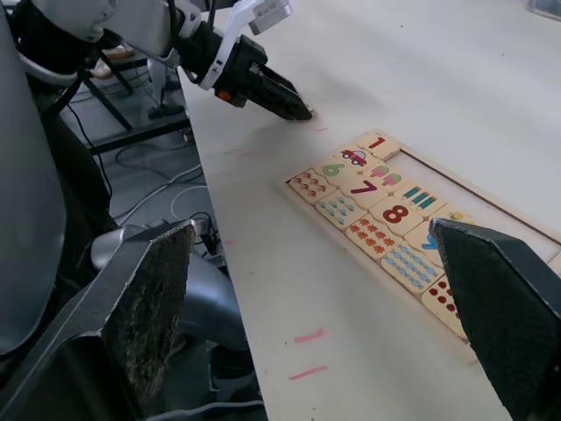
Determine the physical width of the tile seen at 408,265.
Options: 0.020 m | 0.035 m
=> 0.035 m
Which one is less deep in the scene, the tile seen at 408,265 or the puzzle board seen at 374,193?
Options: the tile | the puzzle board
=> the tile
